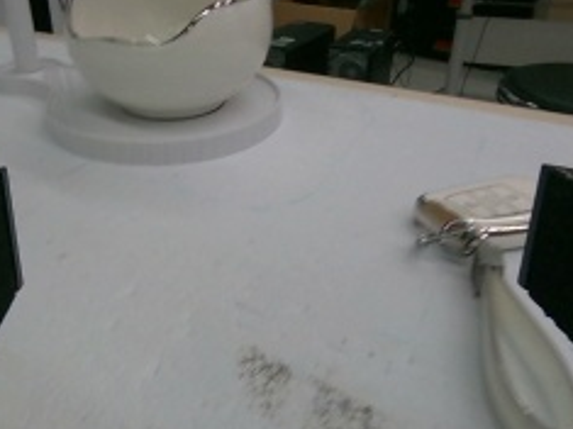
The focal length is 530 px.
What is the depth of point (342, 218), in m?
0.26
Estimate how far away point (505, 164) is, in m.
0.31
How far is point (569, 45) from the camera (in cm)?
164.6
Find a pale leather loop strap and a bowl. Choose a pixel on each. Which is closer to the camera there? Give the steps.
Pale leather loop strap: pixel (532, 391), depth ≈ 16.8 cm
Bowl: pixel (171, 18), depth ≈ 38.7 cm
Depths: 16.8 < 38.7
Closer to the camera: pale leather loop strap
